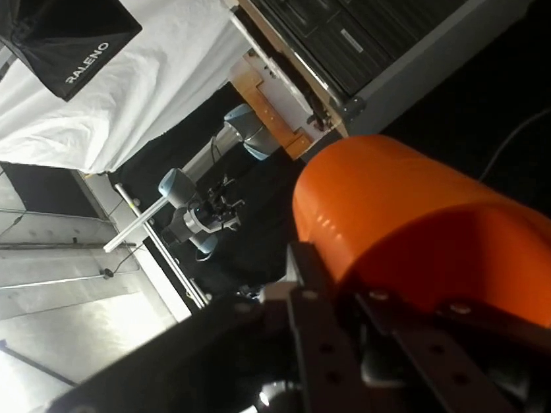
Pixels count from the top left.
Question: Kindly provide the distance between the spot at (379, 408) and the spot at (194, 31). Report lengths in meters.
Answer: about 2.38 meters

Question: From where this photo was taken, how far away is the spot at (51, 155)? Report lengths in meters.
Answer: about 2.31 meters

Question: Which is nearest the camera out of the spot at (2, 211) and the spot at (379, 408)?
Answer: the spot at (379, 408)

Question: How far are the spot at (511, 167) and the spot at (173, 201) from each other? Report lengths in meters.
Answer: about 1.23 meters

Question: The spot at (194, 31) is how far from the camera? Report lengths in meters.
Answer: about 2.27 meters

Question: The spot at (173, 201) — depth? Report lengths in meters.
Answer: about 1.96 meters

Question: depth of the spot at (232, 200)
Report lengths in meters.
Answer: about 1.58 meters

